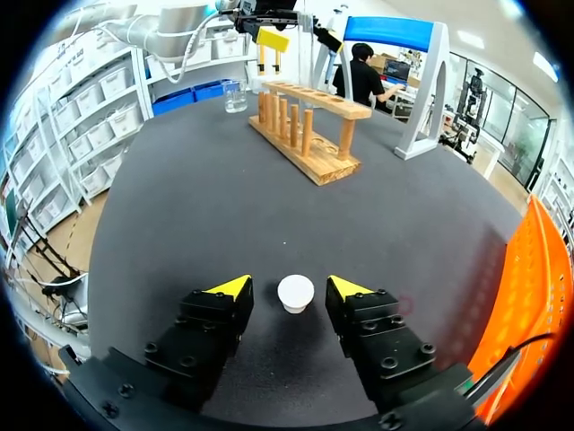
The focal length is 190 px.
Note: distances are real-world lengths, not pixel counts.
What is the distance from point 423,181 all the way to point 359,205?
0.13 m

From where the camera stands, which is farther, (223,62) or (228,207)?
(223,62)

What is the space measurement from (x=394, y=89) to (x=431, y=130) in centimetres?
161.3

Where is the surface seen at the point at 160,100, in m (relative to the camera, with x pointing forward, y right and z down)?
(1.460, -1.432, -1.208)

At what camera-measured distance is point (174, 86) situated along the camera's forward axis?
5.045ft

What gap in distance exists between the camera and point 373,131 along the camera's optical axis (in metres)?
0.35

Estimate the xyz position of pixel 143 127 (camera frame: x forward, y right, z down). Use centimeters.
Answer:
(45.7, -50.9, -28.5)

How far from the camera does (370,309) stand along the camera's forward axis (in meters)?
0.07

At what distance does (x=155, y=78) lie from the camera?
3.452 feet

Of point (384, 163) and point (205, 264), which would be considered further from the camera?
point (384, 163)

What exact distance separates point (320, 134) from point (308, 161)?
12.6cm

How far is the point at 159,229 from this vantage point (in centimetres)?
16.8

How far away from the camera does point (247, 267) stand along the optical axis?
0.14m

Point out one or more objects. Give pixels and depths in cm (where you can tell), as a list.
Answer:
- glass beaker (235, 95)
- small white stopper (295, 293): 10.4 cm

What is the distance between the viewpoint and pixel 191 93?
1303 millimetres

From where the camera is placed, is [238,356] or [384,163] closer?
[238,356]

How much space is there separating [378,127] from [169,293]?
0.46 metres

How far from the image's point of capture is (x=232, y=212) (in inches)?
7.30
